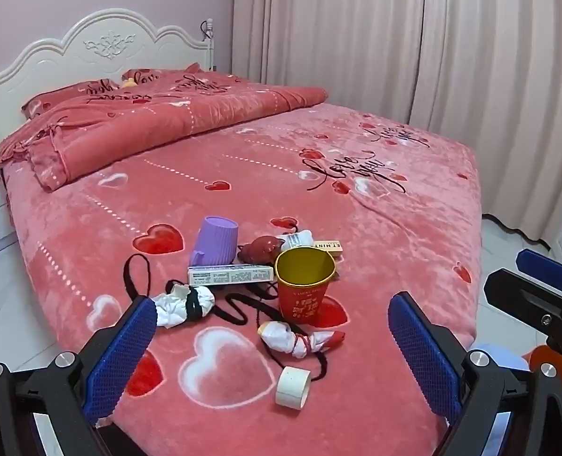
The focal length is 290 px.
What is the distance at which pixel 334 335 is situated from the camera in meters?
0.306

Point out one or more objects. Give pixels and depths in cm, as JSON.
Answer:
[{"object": "white tape roll", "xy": [293, 388], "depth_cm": 23.4}, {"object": "purple cup", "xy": [214, 241], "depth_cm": 42.0}, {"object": "long grey box", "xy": [231, 275], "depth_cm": 36.4}, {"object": "pink bed", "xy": [391, 265], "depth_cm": 44.9}]

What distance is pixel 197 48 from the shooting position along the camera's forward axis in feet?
6.637

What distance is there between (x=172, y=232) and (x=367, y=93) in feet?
5.958

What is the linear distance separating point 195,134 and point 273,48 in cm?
149.3

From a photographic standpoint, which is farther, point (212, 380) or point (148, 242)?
point (148, 242)

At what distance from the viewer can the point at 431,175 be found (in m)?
0.842

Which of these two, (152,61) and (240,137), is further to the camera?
(152,61)

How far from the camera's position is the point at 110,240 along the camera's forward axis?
0.453m

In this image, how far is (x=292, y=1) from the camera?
1.726 m

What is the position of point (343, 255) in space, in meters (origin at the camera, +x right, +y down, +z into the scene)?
(0.102, 0.045, 0.467)

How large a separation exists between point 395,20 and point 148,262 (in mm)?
2008

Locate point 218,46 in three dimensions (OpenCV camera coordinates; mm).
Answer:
(-541, -1610, 2170)

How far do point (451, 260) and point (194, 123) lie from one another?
906mm

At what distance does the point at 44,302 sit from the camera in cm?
35.5

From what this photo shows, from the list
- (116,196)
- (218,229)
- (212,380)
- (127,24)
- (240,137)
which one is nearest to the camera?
(212,380)

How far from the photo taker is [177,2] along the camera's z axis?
1.636m

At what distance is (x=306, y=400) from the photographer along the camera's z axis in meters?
0.256
